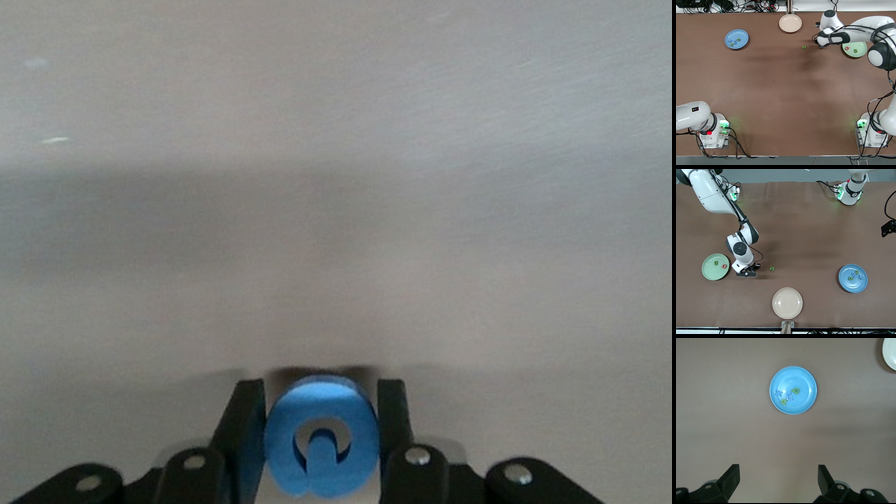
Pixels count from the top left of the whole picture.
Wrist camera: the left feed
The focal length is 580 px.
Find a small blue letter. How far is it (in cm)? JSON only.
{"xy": [318, 440], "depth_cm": 13.9}
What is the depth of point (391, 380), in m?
0.154
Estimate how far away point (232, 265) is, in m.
0.165
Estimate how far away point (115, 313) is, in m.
0.164
